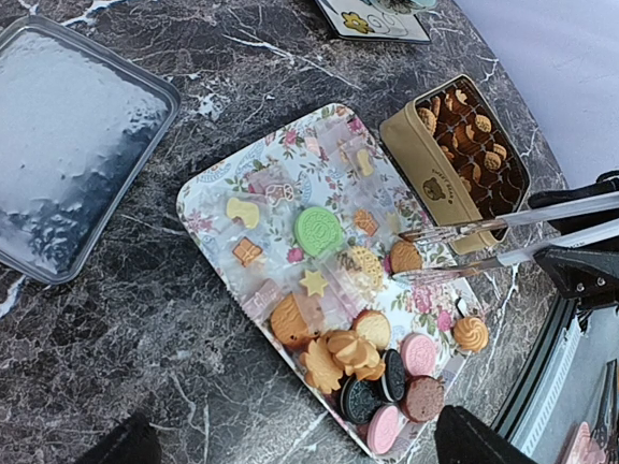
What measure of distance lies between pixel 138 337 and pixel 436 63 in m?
0.556

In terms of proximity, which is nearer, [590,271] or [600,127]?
[590,271]

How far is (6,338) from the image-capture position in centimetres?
17.6

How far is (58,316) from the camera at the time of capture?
20.0 cm

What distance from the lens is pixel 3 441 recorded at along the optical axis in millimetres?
153

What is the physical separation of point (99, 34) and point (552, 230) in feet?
2.417

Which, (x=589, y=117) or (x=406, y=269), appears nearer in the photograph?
(x=406, y=269)

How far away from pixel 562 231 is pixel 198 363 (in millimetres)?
309

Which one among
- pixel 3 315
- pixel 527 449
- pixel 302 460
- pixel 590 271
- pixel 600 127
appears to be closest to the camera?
pixel 3 315

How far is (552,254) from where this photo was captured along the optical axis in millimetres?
210

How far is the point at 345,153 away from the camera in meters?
0.351

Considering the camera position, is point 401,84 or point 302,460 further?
point 401,84

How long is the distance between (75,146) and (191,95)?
111 mm

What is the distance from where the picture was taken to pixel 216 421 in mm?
233

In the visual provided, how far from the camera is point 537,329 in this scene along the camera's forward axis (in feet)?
1.547

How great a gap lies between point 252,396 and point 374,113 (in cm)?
32.1

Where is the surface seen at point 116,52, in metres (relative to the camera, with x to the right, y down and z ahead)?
(-0.168, -0.160, 0.268)

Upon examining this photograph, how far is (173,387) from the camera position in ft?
0.741

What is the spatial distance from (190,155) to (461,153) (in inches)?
11.49

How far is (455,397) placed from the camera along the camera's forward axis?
1.152 feet

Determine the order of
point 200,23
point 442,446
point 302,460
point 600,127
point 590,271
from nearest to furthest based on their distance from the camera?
1. point 442,446
2. point 590,271
3. point 302,460
4. point 200,23
5. point 600,127

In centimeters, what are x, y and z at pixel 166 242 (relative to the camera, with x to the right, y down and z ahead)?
(-10.3, 0.7, 25.2)

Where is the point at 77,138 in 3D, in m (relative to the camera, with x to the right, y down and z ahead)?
(-0.173, -0.072, 0.233)
